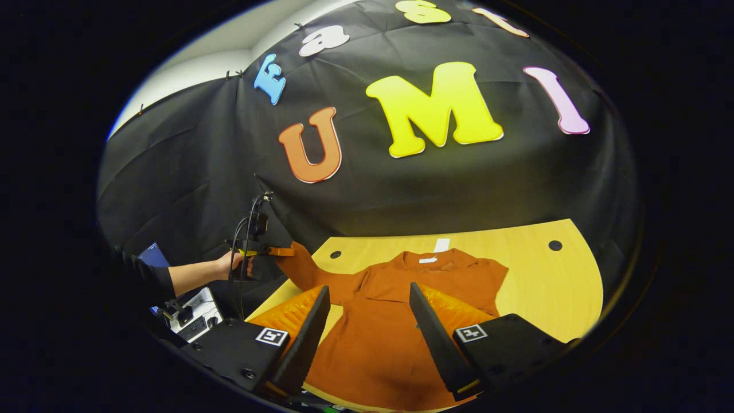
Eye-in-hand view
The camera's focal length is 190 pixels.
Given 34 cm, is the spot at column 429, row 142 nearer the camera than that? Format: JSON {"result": false}
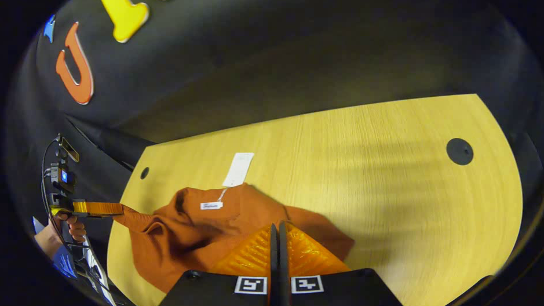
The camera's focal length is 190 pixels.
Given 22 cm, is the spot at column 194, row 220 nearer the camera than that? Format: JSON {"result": false}
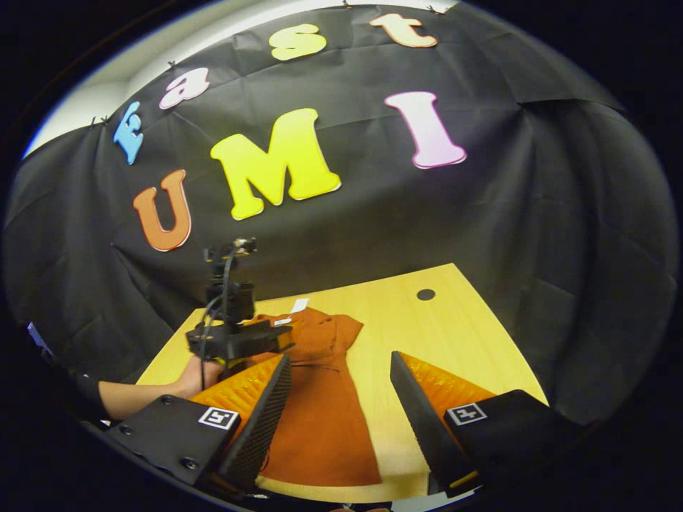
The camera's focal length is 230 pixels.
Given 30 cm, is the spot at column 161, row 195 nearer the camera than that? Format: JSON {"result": false}
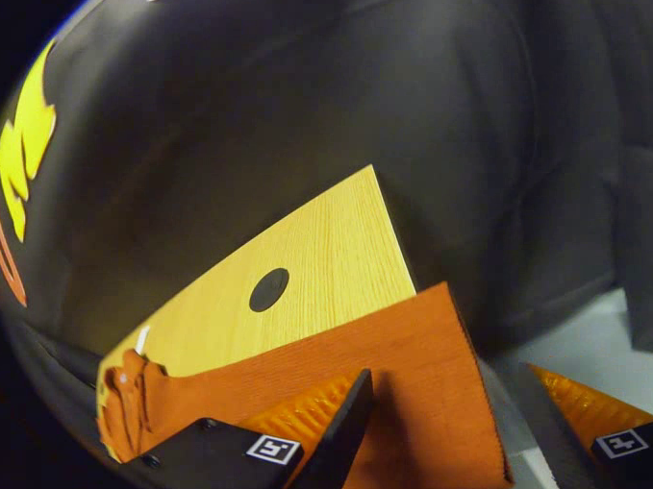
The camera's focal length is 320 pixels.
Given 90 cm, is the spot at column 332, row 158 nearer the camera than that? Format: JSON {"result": true}
